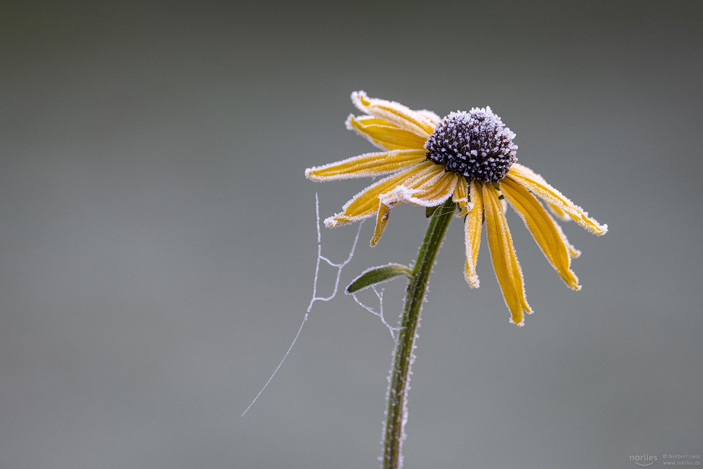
Q: Please report the distance between the lens and the drooping petal seen at (504,255). Answer in a sentence.
A: Its depth is about 11.5 cm.
Q: From end to end, how long is the drooping petal seen at (504,255)? Answer in a sentence.
A: That's around 2.5 cm.
Q: depth of the frost-covered flower seen at (461,178)
Answer in a sentence.
A: I'd estimate 12.2 cm.
